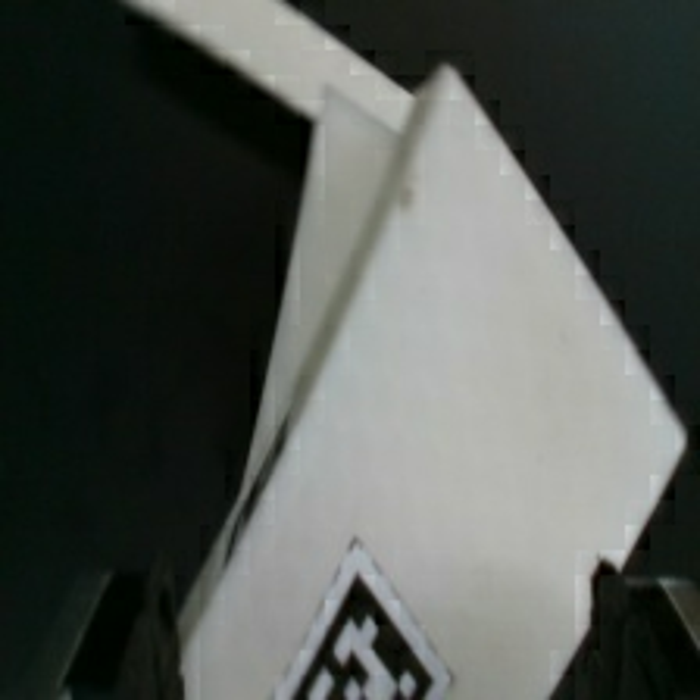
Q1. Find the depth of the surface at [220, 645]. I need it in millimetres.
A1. 90 millimeters

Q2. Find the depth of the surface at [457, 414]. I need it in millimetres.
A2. 87 millimeters

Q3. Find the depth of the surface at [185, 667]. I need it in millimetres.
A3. 90 millimeters

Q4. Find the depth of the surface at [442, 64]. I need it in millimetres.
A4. 241 millimeters

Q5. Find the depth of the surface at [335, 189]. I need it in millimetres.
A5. 111 millimeters

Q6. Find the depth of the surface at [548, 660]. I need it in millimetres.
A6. 93 millimeters

